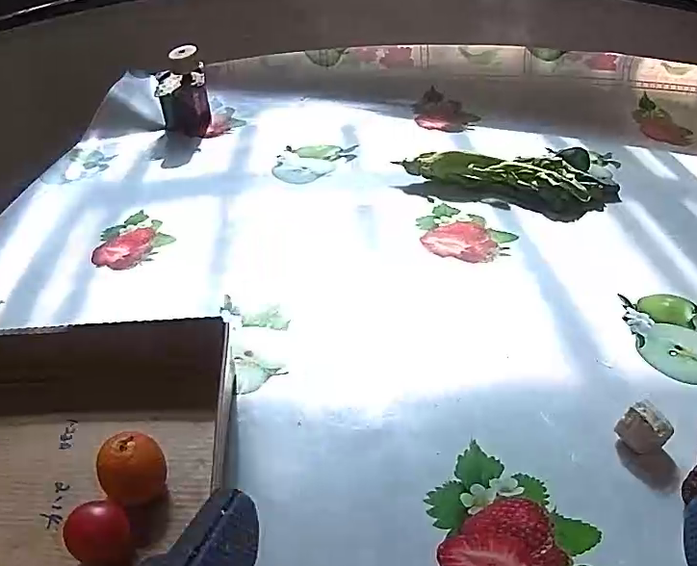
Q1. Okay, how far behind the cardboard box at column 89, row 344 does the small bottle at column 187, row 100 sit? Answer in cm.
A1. 31.3 centimeters

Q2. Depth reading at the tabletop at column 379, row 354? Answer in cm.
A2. 33.7 centimeters

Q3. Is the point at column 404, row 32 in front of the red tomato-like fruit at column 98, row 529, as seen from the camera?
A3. no

